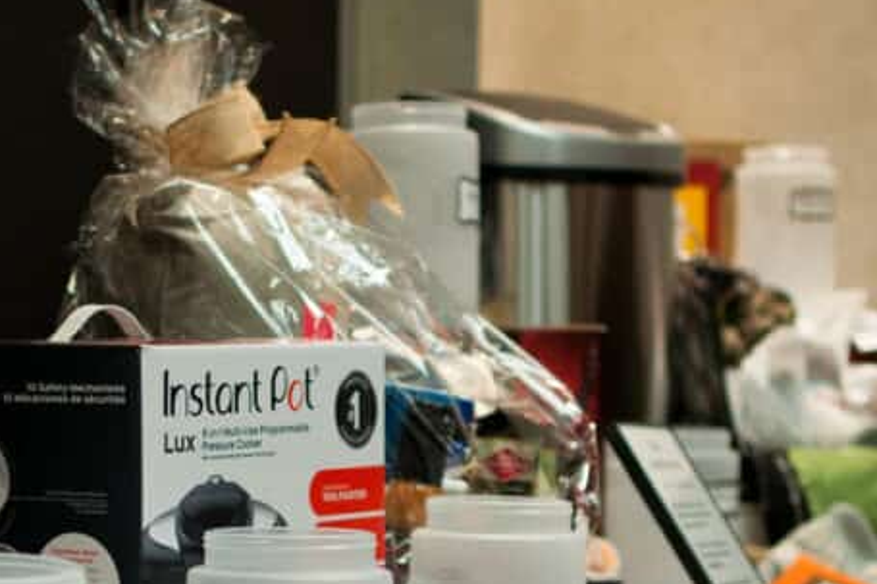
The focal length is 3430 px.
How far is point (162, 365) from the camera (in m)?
2.316
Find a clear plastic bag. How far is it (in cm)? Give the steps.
Pixel: (288, 241)
Edges: (78, 60), (592, 507)
Size in the image = √((592 - 78)² + (507 - 60)²) = 681 px
Actual size ≈ 57.2 cm
Distance from the camera = focal length · actual size / size in the image = 3430 · 57.2 / 681 = 288.1 cm
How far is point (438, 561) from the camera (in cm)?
258.8
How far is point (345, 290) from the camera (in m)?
2.858
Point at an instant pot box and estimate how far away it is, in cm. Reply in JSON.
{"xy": [101, 469], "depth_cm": 233.3}
